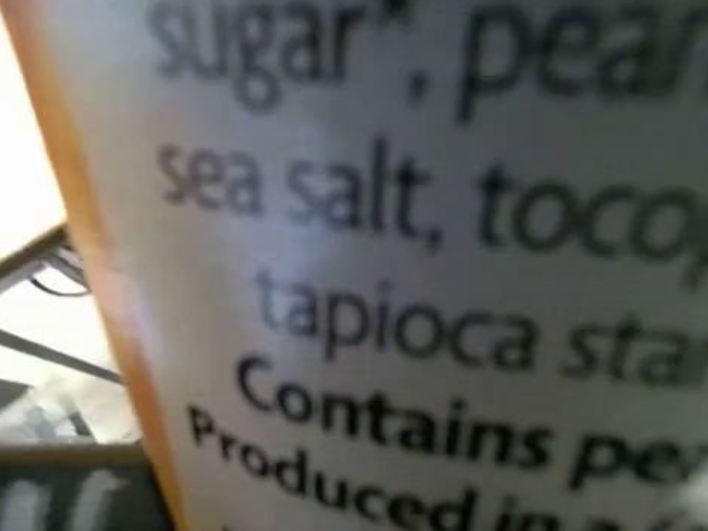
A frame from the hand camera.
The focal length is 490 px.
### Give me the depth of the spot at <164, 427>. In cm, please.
Approx. 2.7 cm

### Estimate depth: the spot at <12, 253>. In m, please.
Approx. 0.418 m

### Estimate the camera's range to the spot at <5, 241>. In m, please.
Approx. 0.399 m

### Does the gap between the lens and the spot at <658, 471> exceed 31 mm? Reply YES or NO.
NO

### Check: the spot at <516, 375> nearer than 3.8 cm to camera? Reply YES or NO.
YES

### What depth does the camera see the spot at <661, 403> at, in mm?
Approx. 20 mm

